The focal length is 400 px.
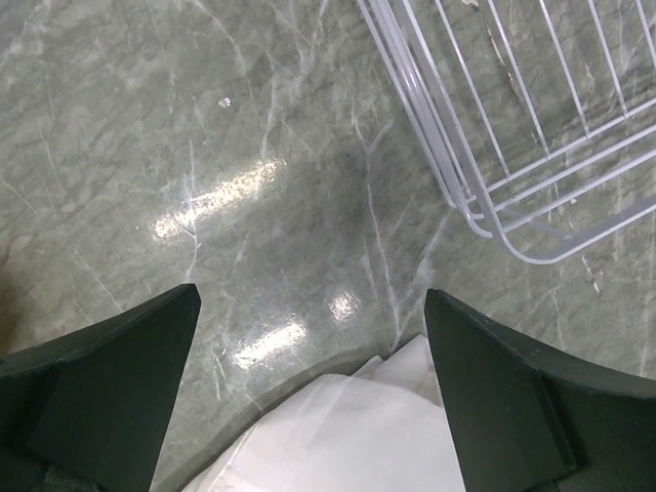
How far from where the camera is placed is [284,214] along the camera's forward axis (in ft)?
0.91

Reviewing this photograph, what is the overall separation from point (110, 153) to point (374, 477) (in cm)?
27.7

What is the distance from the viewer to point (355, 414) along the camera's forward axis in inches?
10.35

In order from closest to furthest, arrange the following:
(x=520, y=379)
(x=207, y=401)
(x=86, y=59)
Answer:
(x=520, y=379)
(x=86, y=59)
(x=207, y=401)

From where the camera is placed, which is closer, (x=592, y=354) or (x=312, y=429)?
(x=312, y=429)

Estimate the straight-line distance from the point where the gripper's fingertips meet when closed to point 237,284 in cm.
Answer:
14.7

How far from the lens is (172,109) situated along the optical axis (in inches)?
10.33

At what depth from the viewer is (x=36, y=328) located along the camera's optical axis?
27.9 centimetres

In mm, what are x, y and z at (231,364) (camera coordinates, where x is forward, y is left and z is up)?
(293, 70, -85)

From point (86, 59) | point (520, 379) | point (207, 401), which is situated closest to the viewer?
point (520, 379)

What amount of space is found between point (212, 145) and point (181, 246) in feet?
0.24

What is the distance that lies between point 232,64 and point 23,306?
22.0 centimetres

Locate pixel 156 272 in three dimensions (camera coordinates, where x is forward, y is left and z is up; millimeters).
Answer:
(278, 119, -16)

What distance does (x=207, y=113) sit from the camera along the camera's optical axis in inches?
10.40

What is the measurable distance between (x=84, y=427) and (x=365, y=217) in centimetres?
22.3

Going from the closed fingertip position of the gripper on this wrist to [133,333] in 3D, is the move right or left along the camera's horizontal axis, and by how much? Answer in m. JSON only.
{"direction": "left", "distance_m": 0.043}

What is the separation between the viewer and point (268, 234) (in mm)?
280

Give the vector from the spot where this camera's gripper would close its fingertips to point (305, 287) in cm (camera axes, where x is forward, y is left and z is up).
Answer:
(13.9, 0.9, -1.0)

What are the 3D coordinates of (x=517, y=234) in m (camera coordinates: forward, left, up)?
(0.293, -0.140, 0.011)

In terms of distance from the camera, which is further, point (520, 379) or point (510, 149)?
point (510, 149)

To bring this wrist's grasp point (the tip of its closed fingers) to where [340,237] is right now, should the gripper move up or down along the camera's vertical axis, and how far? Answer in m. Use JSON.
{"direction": "up", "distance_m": 0.026}

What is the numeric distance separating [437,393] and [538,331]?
10.6cm

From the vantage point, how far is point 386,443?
0.26 metres

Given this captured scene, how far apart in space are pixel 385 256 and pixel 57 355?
0.751ft

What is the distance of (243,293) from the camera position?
0.936 feet

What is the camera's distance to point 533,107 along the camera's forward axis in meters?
0.28

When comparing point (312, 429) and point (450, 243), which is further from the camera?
point (450, 243)
